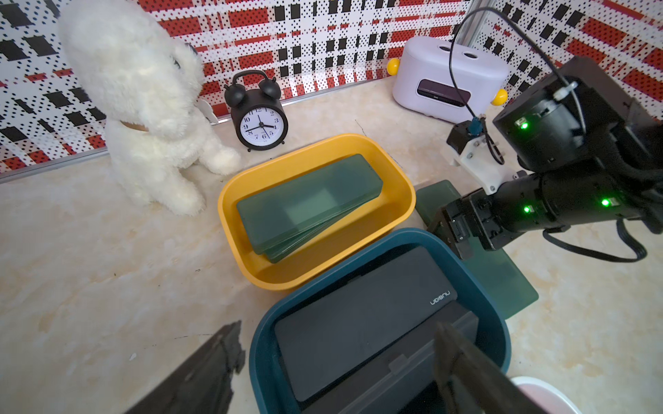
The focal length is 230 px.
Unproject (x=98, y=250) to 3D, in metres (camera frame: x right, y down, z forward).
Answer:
(-0.314, 0.057, 0.308)

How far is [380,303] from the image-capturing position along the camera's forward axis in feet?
0.817

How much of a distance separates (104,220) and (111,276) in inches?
3.41

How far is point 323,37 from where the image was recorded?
49.8 cm

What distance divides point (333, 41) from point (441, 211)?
43.1cm

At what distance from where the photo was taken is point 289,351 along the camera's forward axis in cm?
22.1

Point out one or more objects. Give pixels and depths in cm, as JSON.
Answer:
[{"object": "black cases", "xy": [359, 323], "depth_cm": 23.7}, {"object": "plush bear", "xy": [143, 107], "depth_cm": 22.2}]

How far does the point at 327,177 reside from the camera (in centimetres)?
33.3

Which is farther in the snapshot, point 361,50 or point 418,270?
point 361,50

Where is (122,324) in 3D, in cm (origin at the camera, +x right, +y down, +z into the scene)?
(-24.5, 12.9, 26.7)

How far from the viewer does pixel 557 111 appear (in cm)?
18.1

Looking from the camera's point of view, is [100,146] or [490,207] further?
[100,146]

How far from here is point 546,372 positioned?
0.912ft

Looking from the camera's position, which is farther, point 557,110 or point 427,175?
point 427,175

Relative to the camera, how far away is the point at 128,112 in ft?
0.764

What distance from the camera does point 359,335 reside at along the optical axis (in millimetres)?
232

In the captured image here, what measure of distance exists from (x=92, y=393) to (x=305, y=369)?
22.1 centimetres

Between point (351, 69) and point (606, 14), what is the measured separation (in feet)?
1.618
